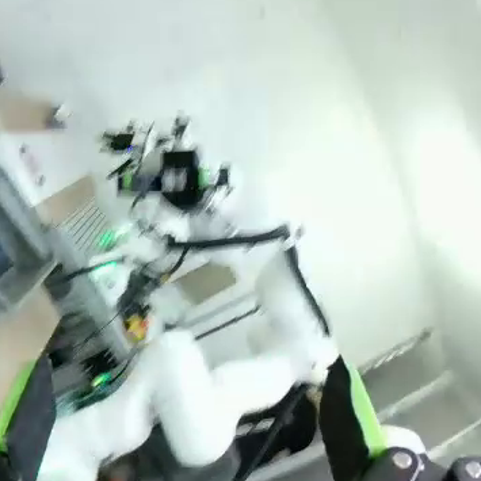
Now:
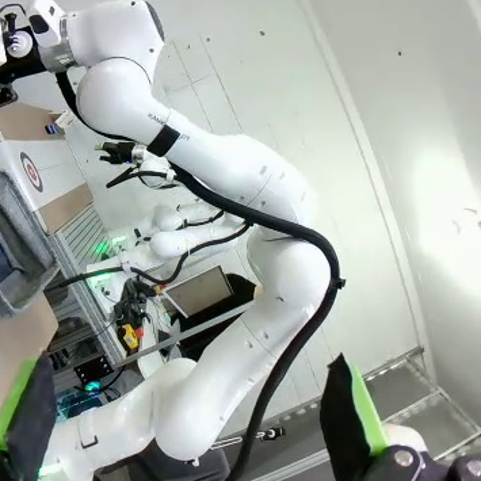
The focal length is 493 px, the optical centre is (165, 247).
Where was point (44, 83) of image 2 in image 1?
[44, 75]
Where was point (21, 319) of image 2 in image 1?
[16, 315]
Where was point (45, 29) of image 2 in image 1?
moved
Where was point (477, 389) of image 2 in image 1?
out of view
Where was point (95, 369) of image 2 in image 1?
[100, 363]
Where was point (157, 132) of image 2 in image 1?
moved
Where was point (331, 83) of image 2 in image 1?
[332, 65]
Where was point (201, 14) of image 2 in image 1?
[199, 0]
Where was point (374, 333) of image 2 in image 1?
[384, 316]
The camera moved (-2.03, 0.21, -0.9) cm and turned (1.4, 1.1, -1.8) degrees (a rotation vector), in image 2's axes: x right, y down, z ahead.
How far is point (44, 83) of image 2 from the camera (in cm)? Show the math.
In image 1: (44, 75)
Lens distortion: too large to triangulate
Depth by eye ≈ 352.3 cm
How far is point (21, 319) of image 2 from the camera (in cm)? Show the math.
In image 1: (16, 315)
Lens distortion: too large to triangulate
Depth by eye ≈ 87.1 cm
